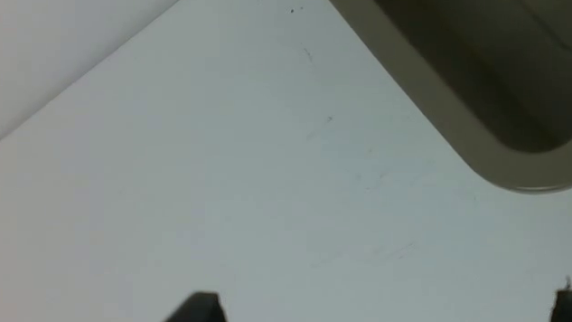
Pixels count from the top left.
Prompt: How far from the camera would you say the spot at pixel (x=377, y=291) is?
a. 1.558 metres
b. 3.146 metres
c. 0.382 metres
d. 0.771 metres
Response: c. 0.382 metres

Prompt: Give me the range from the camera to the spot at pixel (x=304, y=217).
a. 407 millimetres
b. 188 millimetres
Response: a. 407 millimetres

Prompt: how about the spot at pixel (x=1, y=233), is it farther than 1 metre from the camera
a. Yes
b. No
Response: b. No

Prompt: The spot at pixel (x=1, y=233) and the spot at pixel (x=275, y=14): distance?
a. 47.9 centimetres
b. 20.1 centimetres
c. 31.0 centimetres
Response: b. 20.1 centimetres

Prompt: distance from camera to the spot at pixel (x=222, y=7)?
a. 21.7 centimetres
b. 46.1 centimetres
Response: b. 46.1 centimetres

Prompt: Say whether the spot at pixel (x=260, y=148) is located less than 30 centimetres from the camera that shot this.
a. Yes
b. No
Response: b. No

